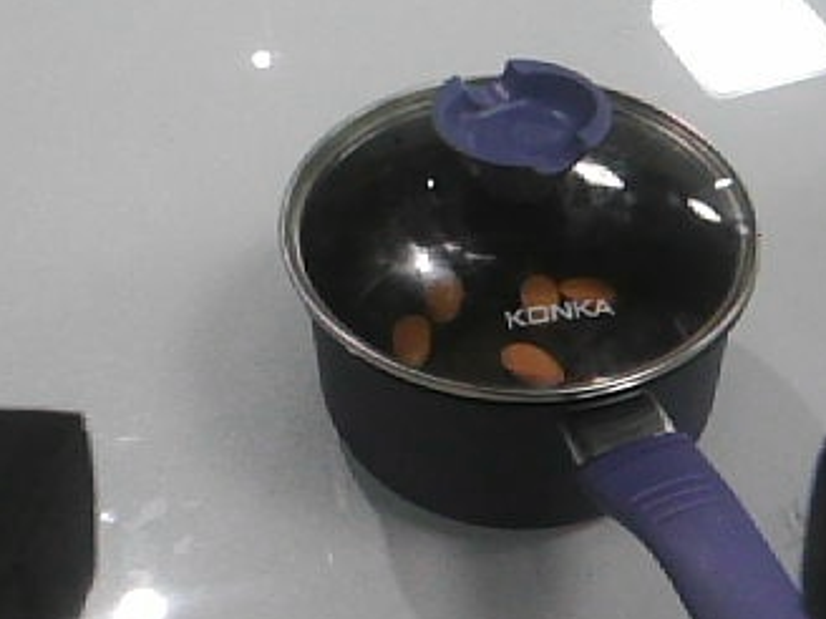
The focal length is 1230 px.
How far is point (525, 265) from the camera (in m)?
0.409
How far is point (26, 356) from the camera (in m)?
0.520
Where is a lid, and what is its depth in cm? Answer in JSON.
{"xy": [552, 278], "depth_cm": 40.6}
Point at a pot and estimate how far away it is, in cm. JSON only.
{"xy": [610, 265], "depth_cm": 41.3}
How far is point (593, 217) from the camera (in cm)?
42.8
